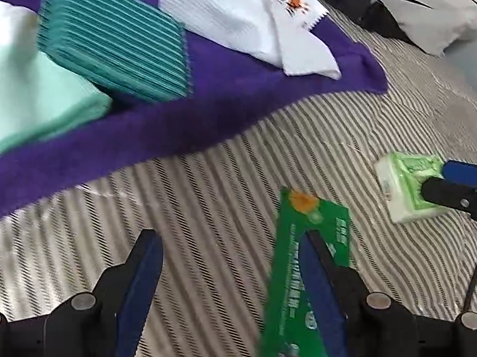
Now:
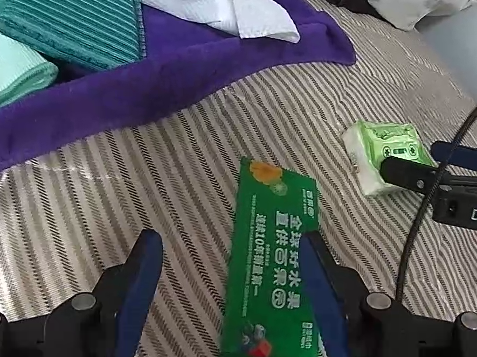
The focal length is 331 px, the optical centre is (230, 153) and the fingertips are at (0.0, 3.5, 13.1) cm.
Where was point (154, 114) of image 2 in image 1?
[201, 145]
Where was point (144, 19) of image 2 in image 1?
[189, 47]
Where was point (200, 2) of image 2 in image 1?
[243, 33]
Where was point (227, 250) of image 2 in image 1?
[267, 275]
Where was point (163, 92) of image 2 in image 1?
[210, 124]
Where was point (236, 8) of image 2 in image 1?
[280, 43]
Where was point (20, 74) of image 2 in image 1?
[73, 104]
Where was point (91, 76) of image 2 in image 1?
[143, 107]
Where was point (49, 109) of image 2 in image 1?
[102, 139]
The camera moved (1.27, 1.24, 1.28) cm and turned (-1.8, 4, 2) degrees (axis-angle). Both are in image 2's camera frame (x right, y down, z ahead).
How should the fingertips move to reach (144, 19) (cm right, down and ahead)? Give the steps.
In image 1: (189, 47)
Lens distortion: too large to triangulate
Depth by eye ≈ 24.1 cm
Right of the camera ≈ -6.8 cm
Down from the camera ≈ -10.6 cm
From the fingertips = (right, down, depth) - fingertips = (-6.8, -10.6, 24.1) - (0.0, 3.5, 13.1) = (-6.8, -14.1, 11.0) cm
Is that point where the fingertips would close? no
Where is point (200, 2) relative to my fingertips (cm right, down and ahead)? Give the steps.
In image 1: (243, 33)
Lens distortion: too large to triangulate
Depth by eye ≈ 23.6 cm
Right of the camera ≈ -2.3 cm
Down from the camera ≈ -11.6 cm
From the fingertips = (right, down, depth) - fingertips = (-2.3, -11.6, 23.6) - (0.0, 3.5, 13.1) = (-2.3, -15.1, 10.5) cm
Is that point where the fingertips would close? no
